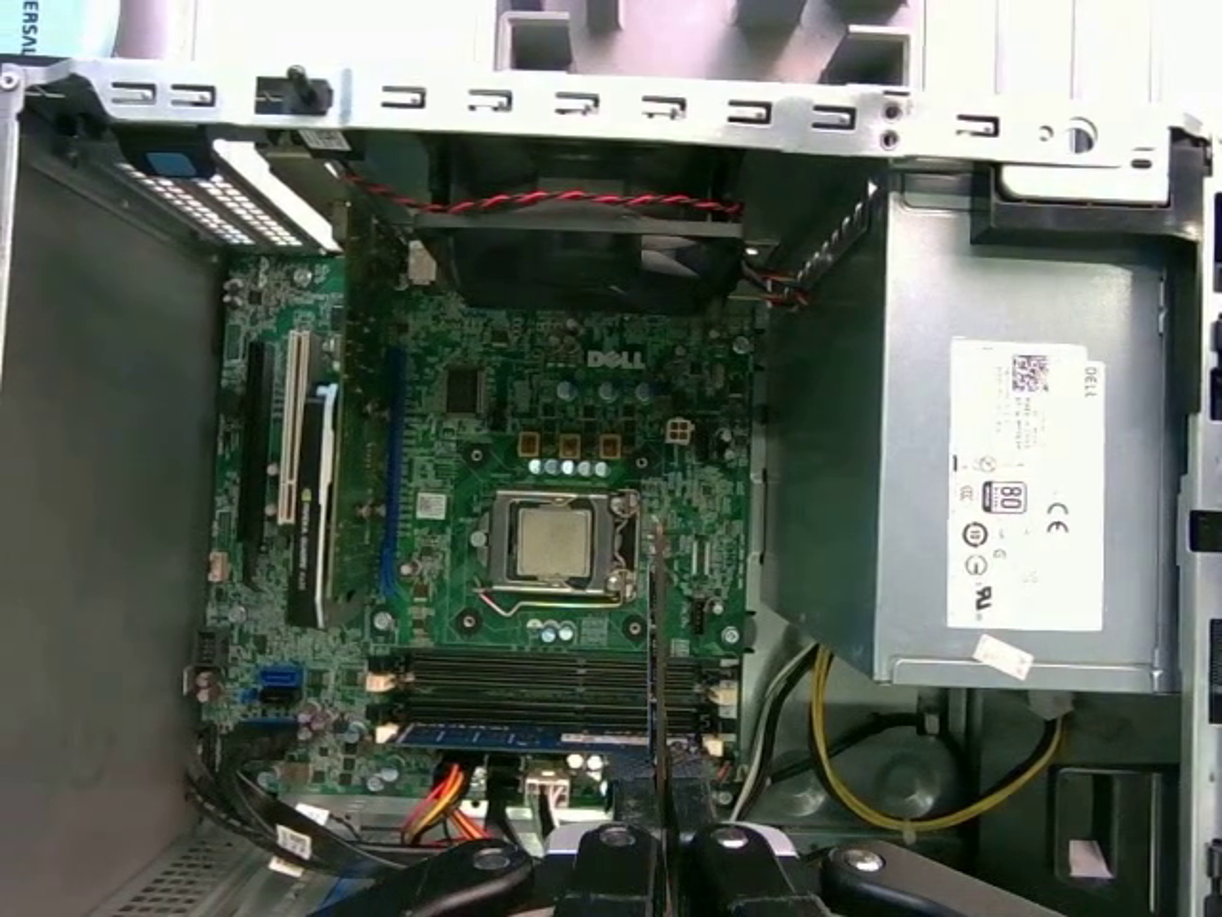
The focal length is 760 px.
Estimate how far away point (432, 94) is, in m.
0.191
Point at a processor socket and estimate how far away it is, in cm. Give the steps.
Pixel: (558, 543)
Edges: (487, 546), (638, 546)
Size in pixels = 638 - 487 = 151 px
True size: about 6.7 cm
Distance = focal length * true size / size in pixels = 760 * 6.7 / 151 = 33.7 cm
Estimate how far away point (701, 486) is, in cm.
34.6
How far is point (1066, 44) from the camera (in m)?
0.373
